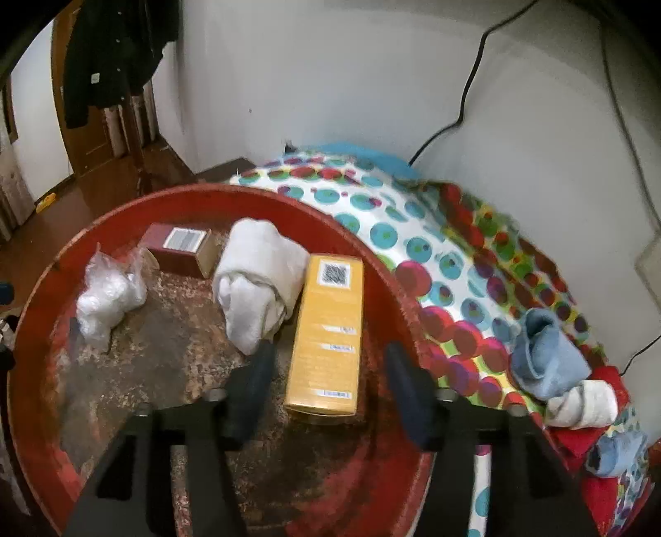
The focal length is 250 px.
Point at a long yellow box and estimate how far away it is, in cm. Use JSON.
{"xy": [322, 383], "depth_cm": 10.1}
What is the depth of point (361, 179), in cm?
25.6
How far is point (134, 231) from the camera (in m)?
0.193
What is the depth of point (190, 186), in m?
0.200
